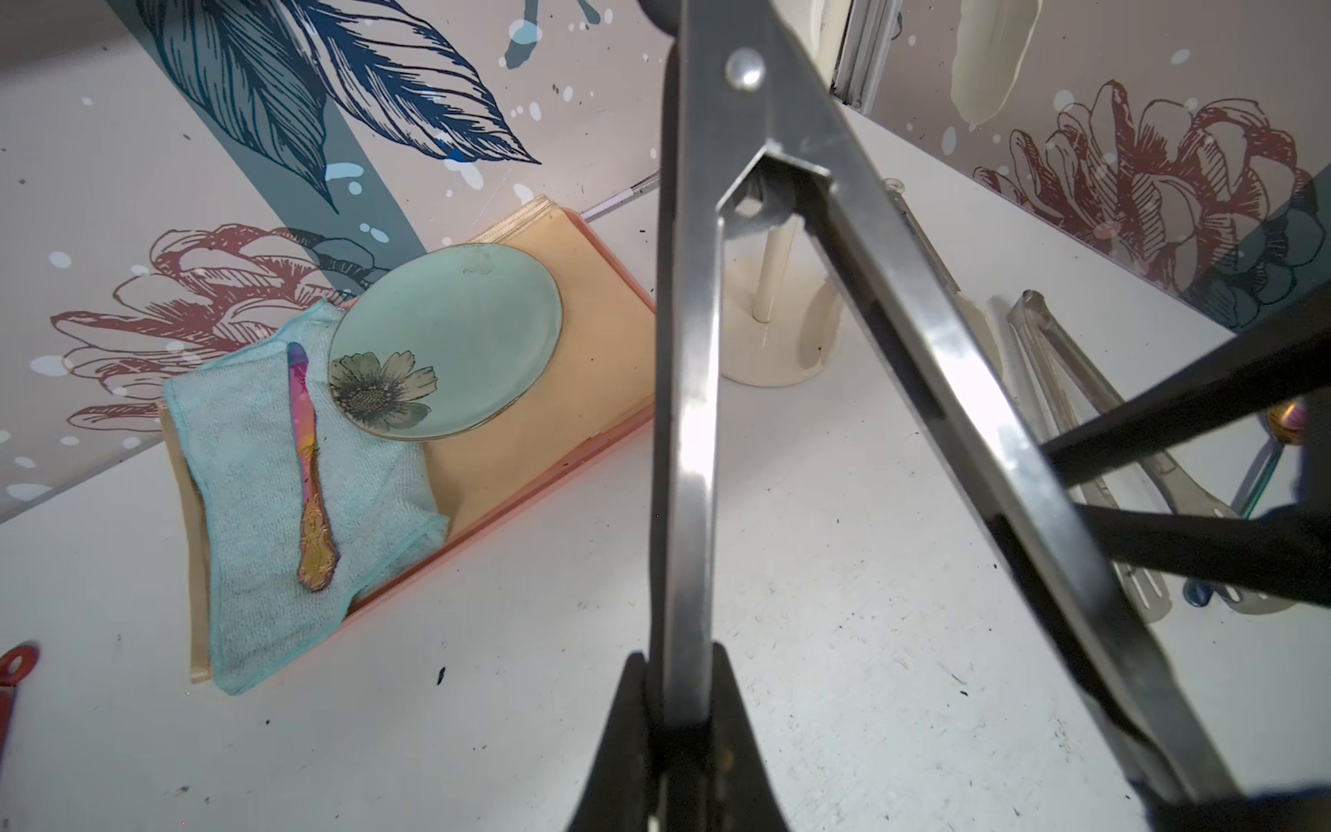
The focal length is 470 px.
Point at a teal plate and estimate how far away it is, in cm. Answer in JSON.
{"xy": [446, 342], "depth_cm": 40.9}
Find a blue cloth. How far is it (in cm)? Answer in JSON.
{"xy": [270, 619], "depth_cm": 29.5}
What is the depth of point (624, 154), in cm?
53.8
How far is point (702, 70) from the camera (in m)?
0.068
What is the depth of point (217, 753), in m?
0.277
